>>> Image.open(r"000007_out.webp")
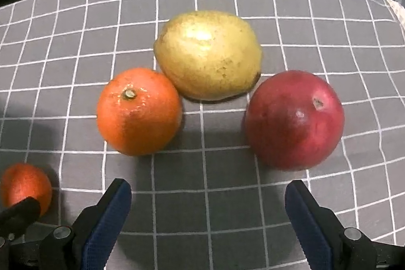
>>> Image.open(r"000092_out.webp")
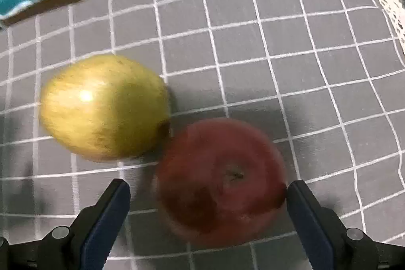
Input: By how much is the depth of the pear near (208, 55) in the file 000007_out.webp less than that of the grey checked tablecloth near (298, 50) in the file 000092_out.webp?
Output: 1.0 inches
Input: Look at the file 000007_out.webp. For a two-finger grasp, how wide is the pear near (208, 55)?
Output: 3.1 inches
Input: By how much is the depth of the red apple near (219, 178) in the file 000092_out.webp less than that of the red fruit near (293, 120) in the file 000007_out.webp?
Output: 1.5 inches
